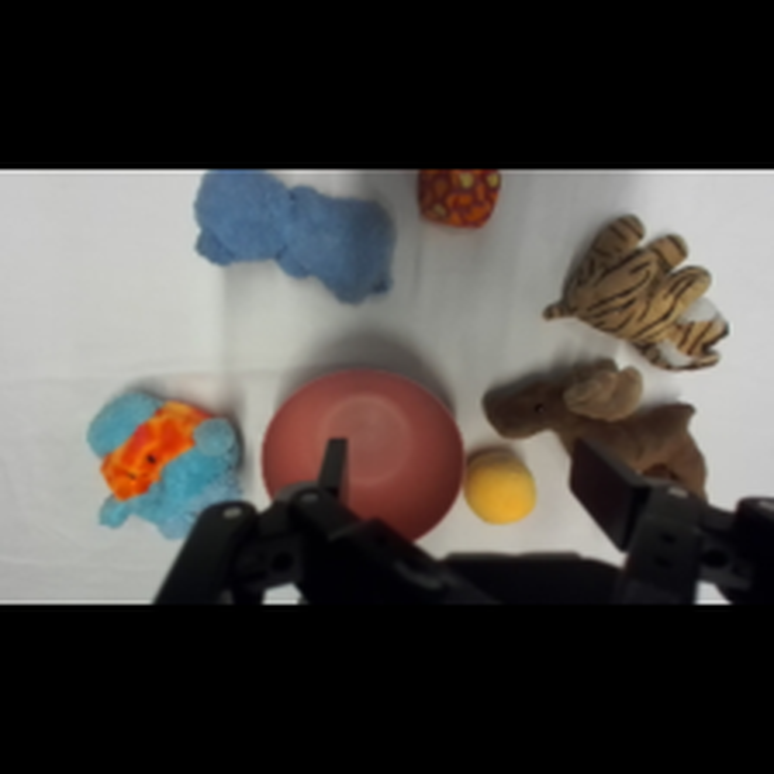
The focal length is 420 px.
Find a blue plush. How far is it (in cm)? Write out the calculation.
Pixel: (347, 247)
Edges: (198, 207), (388, 260)
Span in pixels = sqrt((388 - 198)**2 + (260 - 207)**2) = 197 px
Real span ~ 13.9 cm
Depth = focal length * real span / span in pixels = 420 * 13.9 / 197 = 29.6 cm
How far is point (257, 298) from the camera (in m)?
0.38
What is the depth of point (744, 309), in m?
0.39
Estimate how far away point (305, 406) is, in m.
0.38
